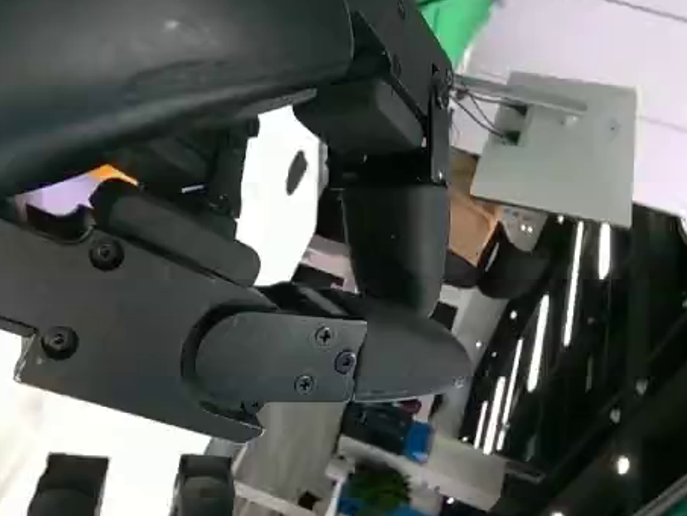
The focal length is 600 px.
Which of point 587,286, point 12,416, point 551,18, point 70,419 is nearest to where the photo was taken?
point 12,416

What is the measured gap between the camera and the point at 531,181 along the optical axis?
1.344 metres

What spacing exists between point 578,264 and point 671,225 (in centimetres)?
103.7

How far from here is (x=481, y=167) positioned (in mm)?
1402

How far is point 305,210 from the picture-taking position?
0.864 m

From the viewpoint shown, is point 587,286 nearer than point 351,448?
Yes

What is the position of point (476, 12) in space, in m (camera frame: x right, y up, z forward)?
(0.295, 0.545, 1.289)

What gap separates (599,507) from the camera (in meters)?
3.913

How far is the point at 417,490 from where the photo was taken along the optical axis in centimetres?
569.9

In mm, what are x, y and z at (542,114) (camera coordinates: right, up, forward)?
(504, 365, 1485)

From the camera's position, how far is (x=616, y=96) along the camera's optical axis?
1495 mm

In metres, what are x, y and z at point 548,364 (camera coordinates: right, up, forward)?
(1.859, -0.972, 5.405)

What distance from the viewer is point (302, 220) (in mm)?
864

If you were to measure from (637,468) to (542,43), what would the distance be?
8.355 feet

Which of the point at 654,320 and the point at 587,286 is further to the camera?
the point at 587,286

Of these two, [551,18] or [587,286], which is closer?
[551,18]

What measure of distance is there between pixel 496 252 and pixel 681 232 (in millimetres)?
2730

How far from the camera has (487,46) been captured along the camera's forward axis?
2.159m

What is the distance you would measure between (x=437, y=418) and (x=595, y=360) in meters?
1.822

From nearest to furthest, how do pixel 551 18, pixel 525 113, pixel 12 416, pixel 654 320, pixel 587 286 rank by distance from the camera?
pixel 12 416 → pixel 525 113 → pixel 551 18 → pixel 654 320 → pixel 587 286

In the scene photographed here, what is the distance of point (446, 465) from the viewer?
555.8 centimetres

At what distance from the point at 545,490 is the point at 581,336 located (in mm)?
1299

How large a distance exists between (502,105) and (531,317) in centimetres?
433.7
